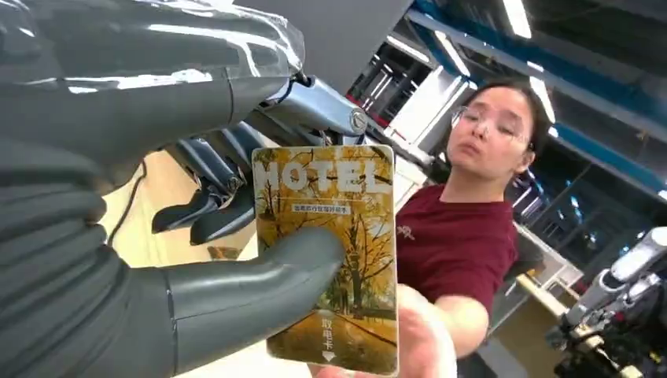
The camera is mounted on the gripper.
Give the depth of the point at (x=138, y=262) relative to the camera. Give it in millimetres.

The point at (x=138, y=262) lies at roughly 364mm from the camera.

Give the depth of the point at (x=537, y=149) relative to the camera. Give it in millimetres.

The point at (x=537, y=149) lies at roughly 678mm from the camera.

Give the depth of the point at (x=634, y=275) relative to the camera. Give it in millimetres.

The point at (x=634, y=275) lies at roughly 1385mm from the camera.

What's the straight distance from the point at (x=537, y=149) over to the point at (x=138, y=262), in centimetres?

In the real scene, the point at (x=537, y=149) and the point at (x=138, y=262) are separated by 71.4cm, point to point.

